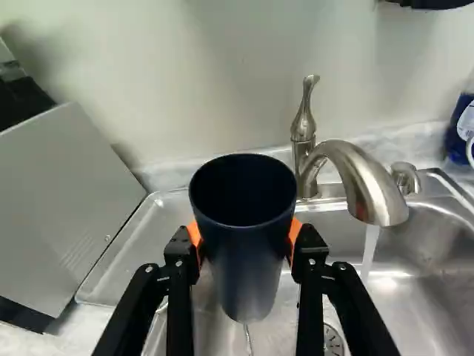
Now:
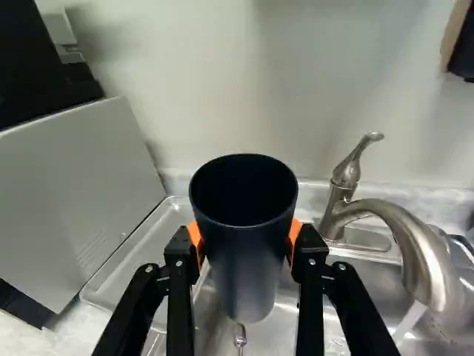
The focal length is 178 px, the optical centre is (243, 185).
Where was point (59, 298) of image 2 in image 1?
[56, 303]
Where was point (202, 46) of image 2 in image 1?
[137, 33]
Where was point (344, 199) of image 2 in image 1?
[306, 154]
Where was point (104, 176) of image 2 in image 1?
[72, 182]
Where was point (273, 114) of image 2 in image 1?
[225, 87]
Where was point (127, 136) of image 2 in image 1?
[87, 140]
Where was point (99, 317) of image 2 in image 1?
[98, 314]
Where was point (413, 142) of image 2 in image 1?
[366, 84]
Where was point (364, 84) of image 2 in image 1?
[303, 35]
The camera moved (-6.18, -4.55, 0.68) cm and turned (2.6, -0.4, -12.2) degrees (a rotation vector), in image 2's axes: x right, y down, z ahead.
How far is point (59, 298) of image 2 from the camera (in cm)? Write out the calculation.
Same point in image 1: (56, 303)
Lens distortion: too large to triangulate
Depth ≈ 30.3 cm
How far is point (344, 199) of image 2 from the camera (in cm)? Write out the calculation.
Same point in image 1: (306, 154)
Lens distortion: small
With the camera's turn undone = (306, 154) rotated by (-2.6, 0.4, 12.2) degrees = (311, 176)
Shift in x = 311 - 344 = -33 px
Pixels from centre = 311 - 243 = 68 px
Depth = (focal length × move right - pixels from centre × move ahead) / shift = (178 × (-6.18) - 68 × 0.68) / (-33) = (-1100.04 - 46.24) / (-33) = -1146.28 / (-33) = 34.7 cm
